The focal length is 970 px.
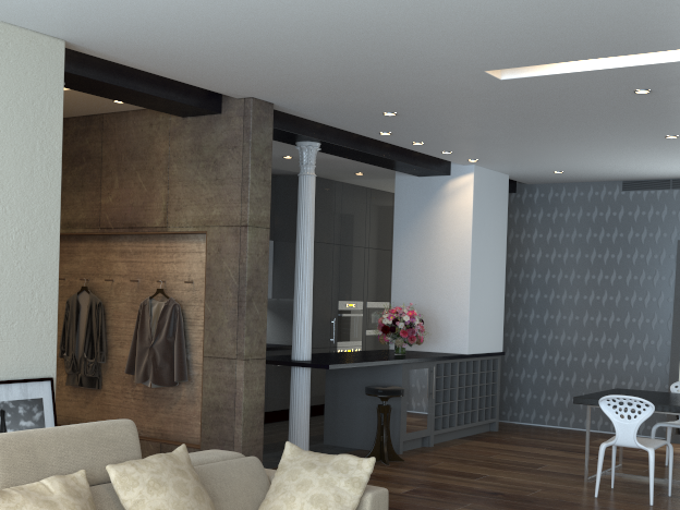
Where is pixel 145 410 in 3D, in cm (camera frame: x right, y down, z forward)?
(-161, 128, 792)

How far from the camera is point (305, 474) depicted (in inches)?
183

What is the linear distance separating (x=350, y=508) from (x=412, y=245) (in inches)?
260

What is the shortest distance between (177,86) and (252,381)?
7.40 ft

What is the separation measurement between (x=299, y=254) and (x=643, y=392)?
11.1 feet

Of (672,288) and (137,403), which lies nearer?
(137,403)

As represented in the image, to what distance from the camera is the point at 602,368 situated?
11.5 meters

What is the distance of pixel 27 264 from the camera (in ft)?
18.4

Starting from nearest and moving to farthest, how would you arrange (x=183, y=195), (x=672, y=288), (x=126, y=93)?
(x=126, y=93) → (x=183, y=195) → (x=672, y=288)

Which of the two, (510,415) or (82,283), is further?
(510,415)

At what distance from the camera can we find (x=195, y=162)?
7.61m

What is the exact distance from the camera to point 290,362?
844 centimetres

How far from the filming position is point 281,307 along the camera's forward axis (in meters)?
11.9

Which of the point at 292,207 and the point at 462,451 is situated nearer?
the point at 462,451

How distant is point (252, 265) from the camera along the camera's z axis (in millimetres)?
7324

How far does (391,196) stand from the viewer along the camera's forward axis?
44.5 feet

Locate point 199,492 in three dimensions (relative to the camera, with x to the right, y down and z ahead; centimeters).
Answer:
(-62, 105, 421)

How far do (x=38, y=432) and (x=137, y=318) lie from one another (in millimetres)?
4089

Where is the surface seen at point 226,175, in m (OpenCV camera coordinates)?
(-0.87, -0.60, 7.43)

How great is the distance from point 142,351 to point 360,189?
566 cm

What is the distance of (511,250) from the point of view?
1222cm

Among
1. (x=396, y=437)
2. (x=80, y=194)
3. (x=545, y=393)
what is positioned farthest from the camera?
(x=545, y=393)

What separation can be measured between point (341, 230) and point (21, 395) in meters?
7.32
